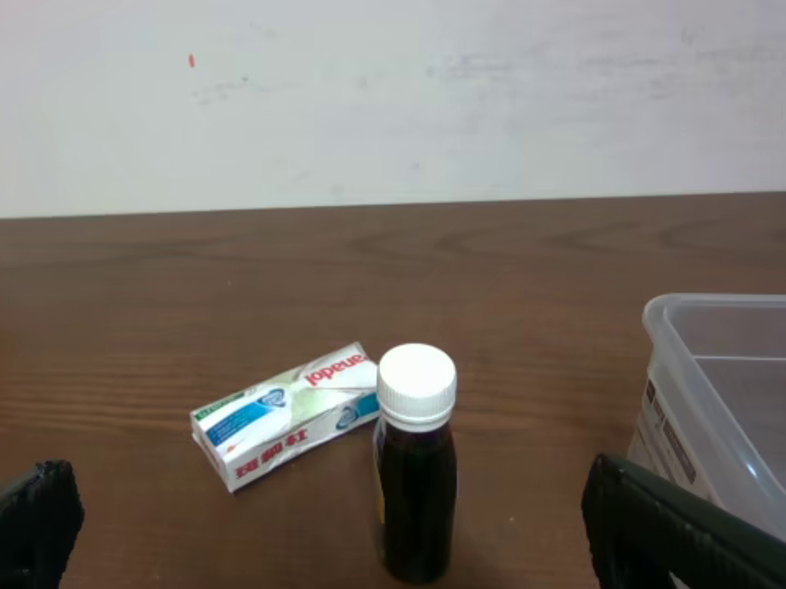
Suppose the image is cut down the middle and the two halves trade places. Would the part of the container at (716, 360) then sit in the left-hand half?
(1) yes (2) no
1
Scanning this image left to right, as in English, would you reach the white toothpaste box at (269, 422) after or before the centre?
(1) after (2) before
2
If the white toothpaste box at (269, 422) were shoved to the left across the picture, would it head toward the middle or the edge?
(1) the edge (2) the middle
1
